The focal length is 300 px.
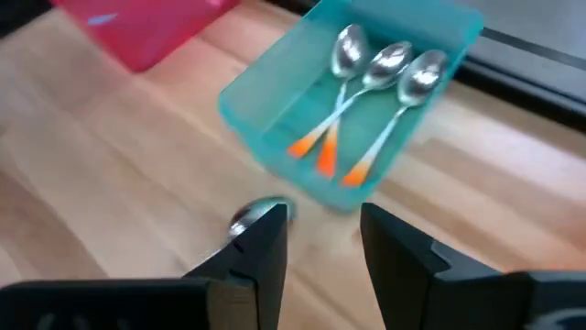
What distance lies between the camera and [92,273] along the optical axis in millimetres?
226

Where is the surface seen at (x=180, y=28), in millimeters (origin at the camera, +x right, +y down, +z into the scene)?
(-134, -154, 335)

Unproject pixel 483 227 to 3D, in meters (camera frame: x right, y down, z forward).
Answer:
(0.136, 0.046, 0.216)

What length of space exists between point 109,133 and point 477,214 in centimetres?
33.7

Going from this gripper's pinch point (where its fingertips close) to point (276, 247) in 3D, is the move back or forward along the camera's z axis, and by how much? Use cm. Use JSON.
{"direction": "back", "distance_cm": 3.5}

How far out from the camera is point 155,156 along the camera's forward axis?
0.28 metres

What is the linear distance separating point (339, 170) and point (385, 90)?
0.317 feet

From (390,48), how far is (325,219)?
17.2 centimetres

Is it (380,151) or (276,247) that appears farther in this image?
(380,151)

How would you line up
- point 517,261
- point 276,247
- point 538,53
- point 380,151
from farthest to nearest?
point 538,53 > point 380,151 > point 517,261 > point 276,247

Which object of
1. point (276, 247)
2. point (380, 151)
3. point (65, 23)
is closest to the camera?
point (276, 247)

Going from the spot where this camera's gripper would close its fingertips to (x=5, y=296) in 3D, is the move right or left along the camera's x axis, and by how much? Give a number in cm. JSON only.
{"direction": "left", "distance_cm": 4.5}

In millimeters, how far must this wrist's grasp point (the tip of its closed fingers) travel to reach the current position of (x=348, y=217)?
125

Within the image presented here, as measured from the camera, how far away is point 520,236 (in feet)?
0.69

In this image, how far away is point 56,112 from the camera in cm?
31.4

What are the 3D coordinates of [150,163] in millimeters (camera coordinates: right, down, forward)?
(-136, -1, 271)

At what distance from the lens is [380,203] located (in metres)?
0.23

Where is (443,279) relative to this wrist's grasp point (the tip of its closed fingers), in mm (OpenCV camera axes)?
(18, 4, -52)

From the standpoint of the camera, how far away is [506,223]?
216mm

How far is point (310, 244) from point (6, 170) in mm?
300

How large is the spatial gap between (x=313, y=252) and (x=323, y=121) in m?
0.12

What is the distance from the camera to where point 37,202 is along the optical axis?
0.858ft

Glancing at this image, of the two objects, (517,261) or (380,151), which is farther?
(380,151)

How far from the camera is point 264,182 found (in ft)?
0.82

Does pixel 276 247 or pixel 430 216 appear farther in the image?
pixel 430 216

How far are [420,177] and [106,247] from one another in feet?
0.85

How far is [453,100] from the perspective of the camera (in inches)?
10.72
